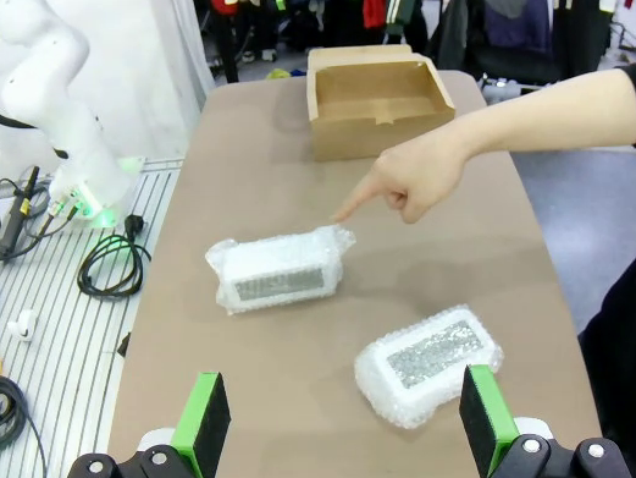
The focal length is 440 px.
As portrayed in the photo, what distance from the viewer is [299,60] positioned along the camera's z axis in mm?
2767

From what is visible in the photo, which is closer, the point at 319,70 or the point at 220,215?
the point at 220,215

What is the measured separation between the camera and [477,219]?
64.6 cm

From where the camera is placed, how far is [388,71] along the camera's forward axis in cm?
82.7

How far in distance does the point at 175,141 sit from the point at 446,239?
1.814m

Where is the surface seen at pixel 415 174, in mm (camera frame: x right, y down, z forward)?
(96, -64, 431)

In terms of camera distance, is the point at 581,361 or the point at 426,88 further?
the point at 426,88

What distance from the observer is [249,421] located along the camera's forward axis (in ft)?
1.574

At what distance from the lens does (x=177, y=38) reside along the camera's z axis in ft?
6.175

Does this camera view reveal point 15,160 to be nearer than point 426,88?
No

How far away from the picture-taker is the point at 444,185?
0.426 meters

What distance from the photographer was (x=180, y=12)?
6.198 feet

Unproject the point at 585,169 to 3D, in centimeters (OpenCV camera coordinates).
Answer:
(136.7, -36.9, 198.6)

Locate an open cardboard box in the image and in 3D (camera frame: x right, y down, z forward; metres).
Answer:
(380, 98), at (0.125, -0.287, 0.875)

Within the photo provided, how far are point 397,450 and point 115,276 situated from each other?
2.057 feet

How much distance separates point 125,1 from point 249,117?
1184mm

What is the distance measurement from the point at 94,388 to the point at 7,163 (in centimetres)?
212.5

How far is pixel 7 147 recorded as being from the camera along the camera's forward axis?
6.616 ft
